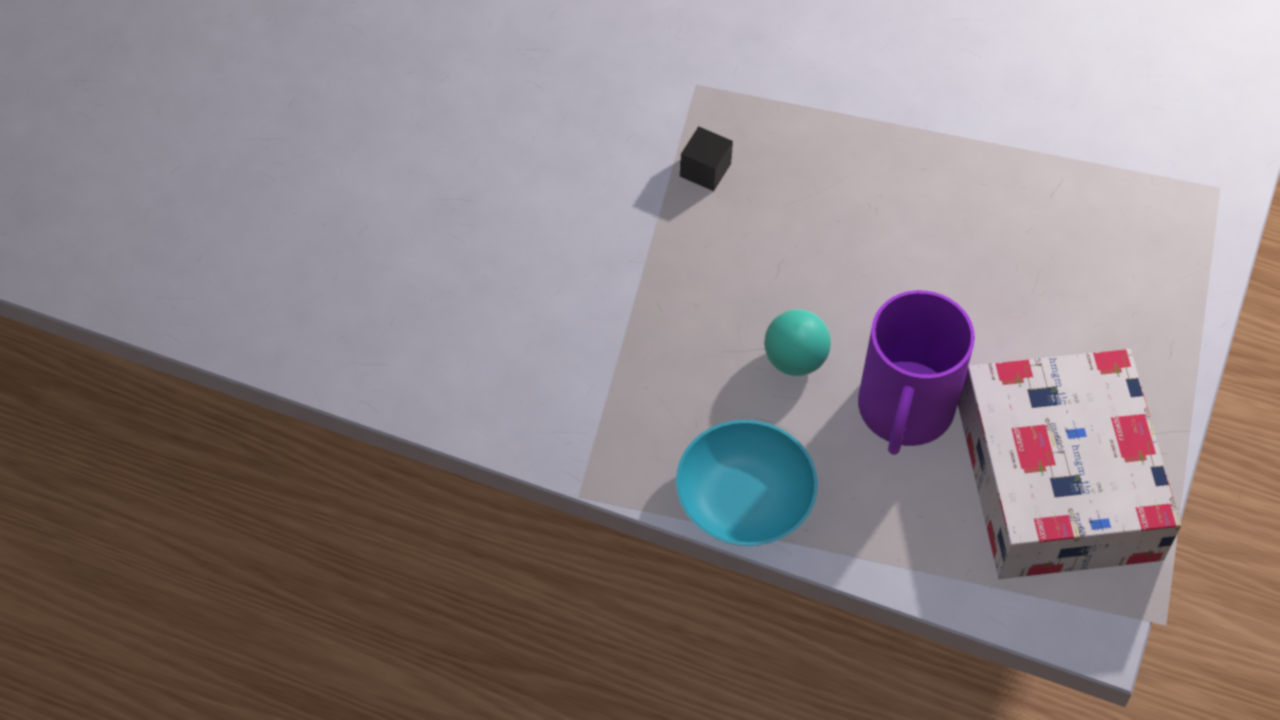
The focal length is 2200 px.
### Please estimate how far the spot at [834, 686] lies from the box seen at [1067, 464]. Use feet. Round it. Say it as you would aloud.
Three feet

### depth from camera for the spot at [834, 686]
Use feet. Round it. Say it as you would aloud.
Eight feet

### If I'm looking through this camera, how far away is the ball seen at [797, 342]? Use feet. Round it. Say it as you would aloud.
Six feet

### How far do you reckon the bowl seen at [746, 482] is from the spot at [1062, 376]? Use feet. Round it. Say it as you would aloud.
One foot

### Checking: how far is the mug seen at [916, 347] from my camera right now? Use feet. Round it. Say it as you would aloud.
Six feet

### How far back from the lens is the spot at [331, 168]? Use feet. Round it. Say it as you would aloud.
Seven feet

